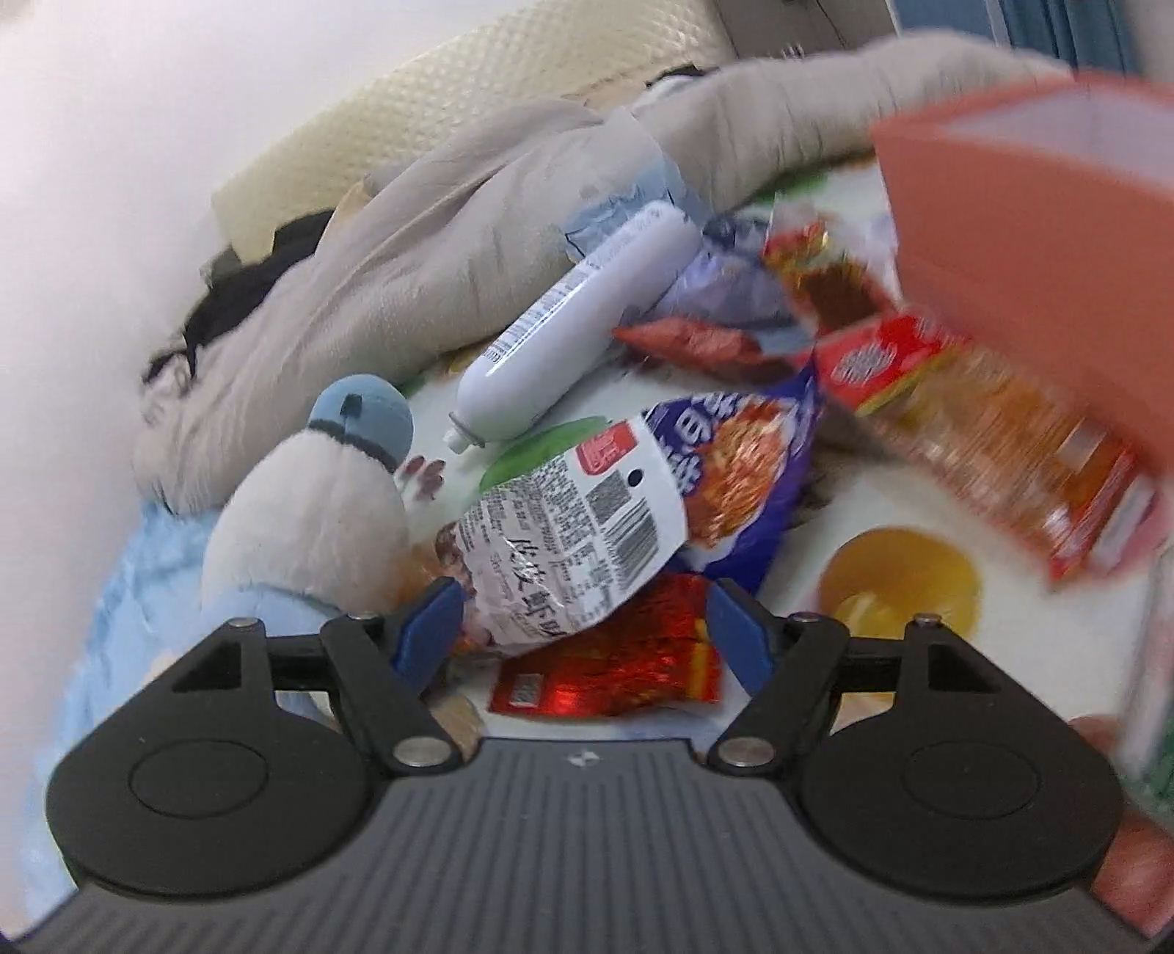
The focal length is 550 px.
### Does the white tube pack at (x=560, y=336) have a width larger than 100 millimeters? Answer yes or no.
No

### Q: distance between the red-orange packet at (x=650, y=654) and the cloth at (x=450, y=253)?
441 millimeters

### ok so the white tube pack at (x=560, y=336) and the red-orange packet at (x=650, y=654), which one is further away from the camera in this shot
The white tube pack

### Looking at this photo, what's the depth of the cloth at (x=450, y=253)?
499 millimeters

